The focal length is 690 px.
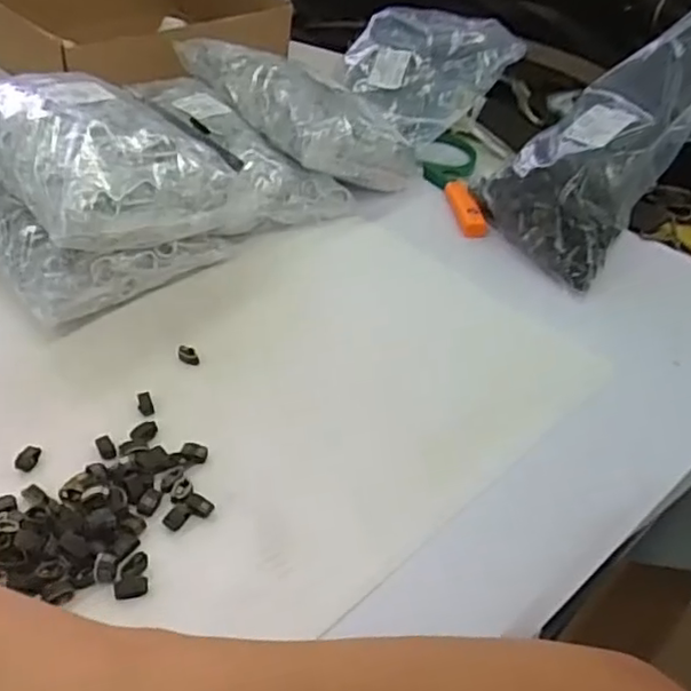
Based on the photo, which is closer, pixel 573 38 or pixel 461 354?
pixel 461 354

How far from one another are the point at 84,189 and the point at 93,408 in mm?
158

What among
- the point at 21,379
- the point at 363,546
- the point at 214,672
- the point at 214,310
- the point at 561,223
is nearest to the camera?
the point at 214,672

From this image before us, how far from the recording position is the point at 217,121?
68.8 cm

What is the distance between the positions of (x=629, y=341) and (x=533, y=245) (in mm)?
134

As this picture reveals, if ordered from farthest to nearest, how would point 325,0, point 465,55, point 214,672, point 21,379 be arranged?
point 325,0 > point 465,55 > point 21,379 > point 214,672

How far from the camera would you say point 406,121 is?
802 mm

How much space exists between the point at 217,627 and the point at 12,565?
4.91 inches

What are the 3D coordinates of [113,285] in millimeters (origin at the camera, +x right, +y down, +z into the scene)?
(-188, -48, 558)

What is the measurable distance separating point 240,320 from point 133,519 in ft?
0.674

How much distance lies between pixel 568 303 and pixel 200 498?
14.79 inches

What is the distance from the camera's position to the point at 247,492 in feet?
1.471

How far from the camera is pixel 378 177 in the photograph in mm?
725

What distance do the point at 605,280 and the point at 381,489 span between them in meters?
0.339

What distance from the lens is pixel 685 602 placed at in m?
1.043

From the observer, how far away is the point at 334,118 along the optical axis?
680 millimetres

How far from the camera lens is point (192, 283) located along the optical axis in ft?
1.994

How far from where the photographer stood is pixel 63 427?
48.0 cm

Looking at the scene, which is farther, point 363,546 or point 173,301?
point 173,301

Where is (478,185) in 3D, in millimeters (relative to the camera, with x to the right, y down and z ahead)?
(137, -164, 749)

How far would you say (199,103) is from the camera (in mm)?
695

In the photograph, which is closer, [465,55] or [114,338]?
[114,338]

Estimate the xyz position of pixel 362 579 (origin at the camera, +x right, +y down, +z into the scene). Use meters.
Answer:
(0.010, 0.142, 0.413)
